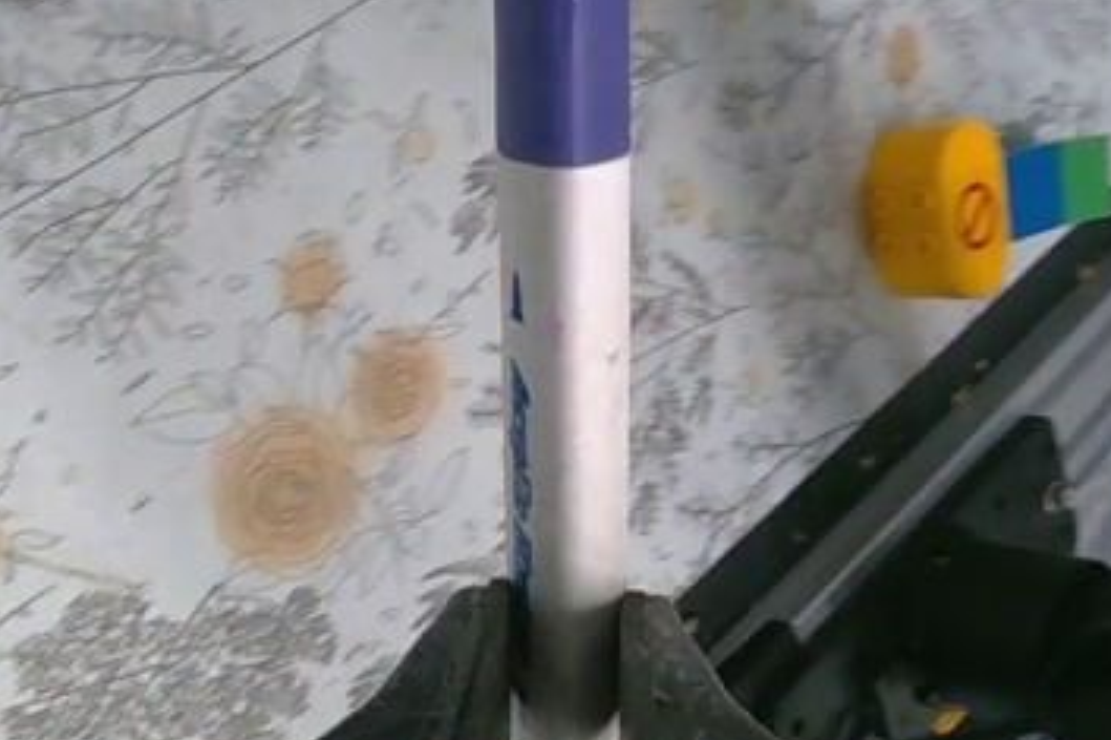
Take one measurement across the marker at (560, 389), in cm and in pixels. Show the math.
True size ~ 1.2 cm
Endpoints: (506, 390), (626, 389)
Size in the image = sqrt((626 - 506)**2 + (390 - 389)**2) = 120 px
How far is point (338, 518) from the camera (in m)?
0.35
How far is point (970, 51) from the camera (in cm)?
52.6
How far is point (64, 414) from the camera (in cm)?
30.5
